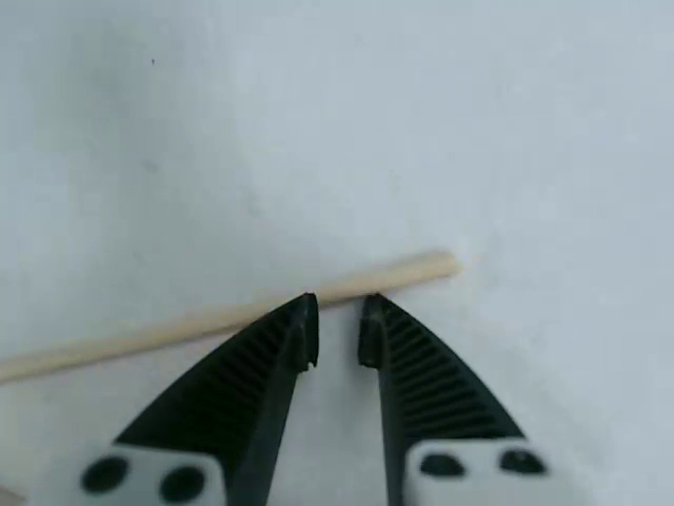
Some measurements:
(1) whether point (x=57, y=369) is farther from the viewer than the table near (x=474, y=105)
Return a boolean.
Solution: True
(2) Could you work out the distance between the table near (x=474, y=105) and point (x=628, y=249)? No need to be exact. Answer in a sentence.
Solution: A string stretched from the table near (x=474, y=105) to point (x=628, y=249) would measure 58 millimeters.
(3) Estimate the true distance between point (x=539, y=342) and point (x=236, y=156). No need to be exact. Answer in a sentence.
Solution: The distance of point (x=539, y=342) from point (x=236, y=156) is about 108 millimeters.
(4) is point (x=236, y=156) closer than 200 millimeters to the camera
Return a boolean.
Solution: True
